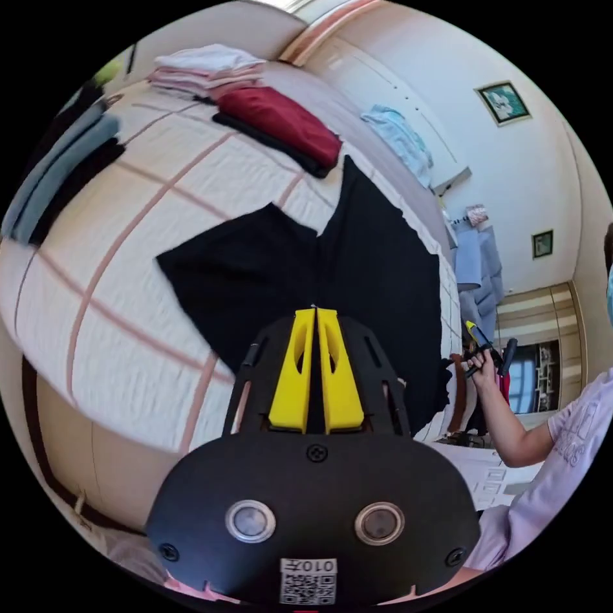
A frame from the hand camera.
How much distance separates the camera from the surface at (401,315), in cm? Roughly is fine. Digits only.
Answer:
48
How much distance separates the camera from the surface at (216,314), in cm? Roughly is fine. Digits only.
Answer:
23
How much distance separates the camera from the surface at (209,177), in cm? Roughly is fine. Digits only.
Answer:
26
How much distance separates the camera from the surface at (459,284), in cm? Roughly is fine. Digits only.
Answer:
161
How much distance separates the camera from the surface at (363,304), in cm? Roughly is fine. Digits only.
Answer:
39
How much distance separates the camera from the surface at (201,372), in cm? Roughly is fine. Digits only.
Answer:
21
